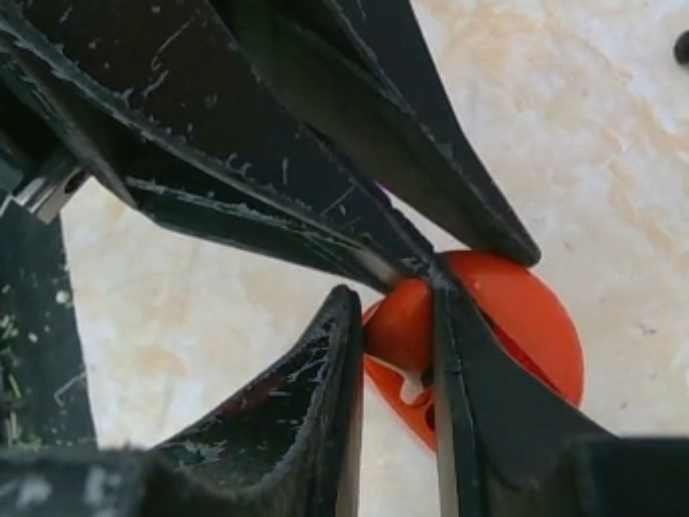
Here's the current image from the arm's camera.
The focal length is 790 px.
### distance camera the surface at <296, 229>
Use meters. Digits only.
0.165

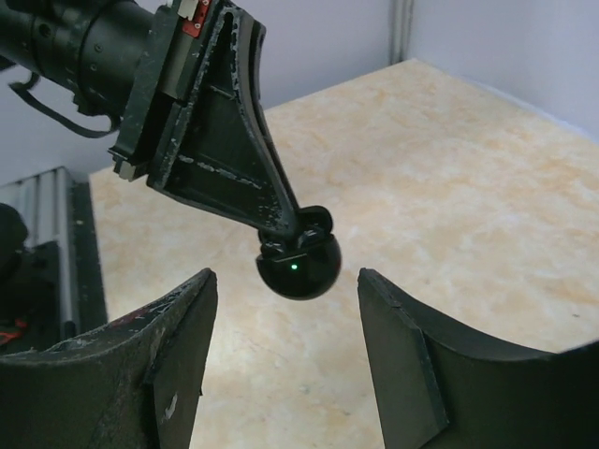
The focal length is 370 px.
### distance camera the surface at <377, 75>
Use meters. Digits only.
0.764

